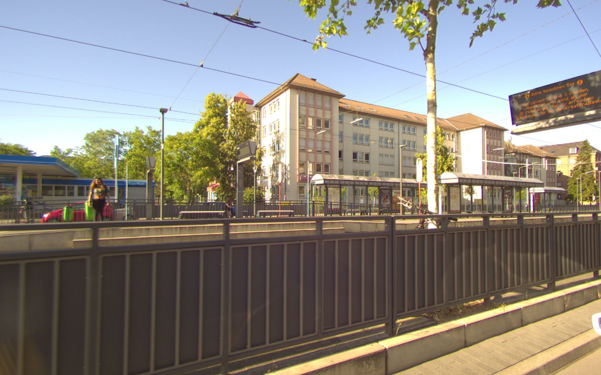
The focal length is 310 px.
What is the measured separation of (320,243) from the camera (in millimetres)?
10032

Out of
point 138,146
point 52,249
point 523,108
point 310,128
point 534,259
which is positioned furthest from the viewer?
point 138,146

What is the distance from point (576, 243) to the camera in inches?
178

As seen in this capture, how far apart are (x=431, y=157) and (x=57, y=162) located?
1441 inches

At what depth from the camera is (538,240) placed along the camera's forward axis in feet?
12.8

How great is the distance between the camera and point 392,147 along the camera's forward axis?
206 feet

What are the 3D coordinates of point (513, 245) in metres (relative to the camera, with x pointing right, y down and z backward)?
(2.50, 0.66, -3.67)

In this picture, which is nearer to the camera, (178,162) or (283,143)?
(178,162)

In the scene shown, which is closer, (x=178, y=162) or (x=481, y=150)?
(x=178, y=162)

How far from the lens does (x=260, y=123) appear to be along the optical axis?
2133 inches

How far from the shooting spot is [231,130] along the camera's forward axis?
151 feet

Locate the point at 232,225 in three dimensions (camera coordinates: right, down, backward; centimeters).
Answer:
(-255, 140, -1186)

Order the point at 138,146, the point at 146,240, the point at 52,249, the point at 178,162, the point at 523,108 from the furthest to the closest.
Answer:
the point at 138,146, the point at 178,162, the point at 146,240, the point at 52,249, the point at 523,108

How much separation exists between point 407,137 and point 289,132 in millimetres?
31109

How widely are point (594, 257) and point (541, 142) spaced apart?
47679 mm

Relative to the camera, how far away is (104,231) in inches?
386

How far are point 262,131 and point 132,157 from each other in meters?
37.0

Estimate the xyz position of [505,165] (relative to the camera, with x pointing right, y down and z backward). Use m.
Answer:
(50.13, -5.10, -76.59)

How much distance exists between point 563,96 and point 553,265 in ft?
11.6

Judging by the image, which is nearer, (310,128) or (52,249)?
(52,249)

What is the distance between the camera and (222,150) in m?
42.6

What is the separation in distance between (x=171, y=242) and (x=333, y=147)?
132 feet

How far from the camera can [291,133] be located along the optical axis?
148ft
